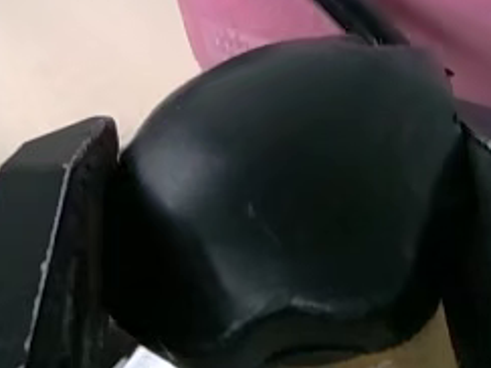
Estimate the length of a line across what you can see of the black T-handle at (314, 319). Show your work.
Physical span ≈ 3.0 cm
Endpoints: (141, 340), (440, 304)
Span in pixels = √((440 - 141)² + (340 - 304)²) = 301 px
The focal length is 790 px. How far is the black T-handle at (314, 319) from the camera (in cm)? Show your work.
Depth = focal length · physical span / span in pixels = 790 · 3.0 / 301 = 7.9 cm
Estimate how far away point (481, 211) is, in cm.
7.7
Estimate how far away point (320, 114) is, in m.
0.081
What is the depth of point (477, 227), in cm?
7.8
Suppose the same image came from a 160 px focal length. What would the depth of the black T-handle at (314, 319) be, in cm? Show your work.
Depth = focal length · physical span / span in pixels = 160 · 3.0 / 301 = 1.6 cm
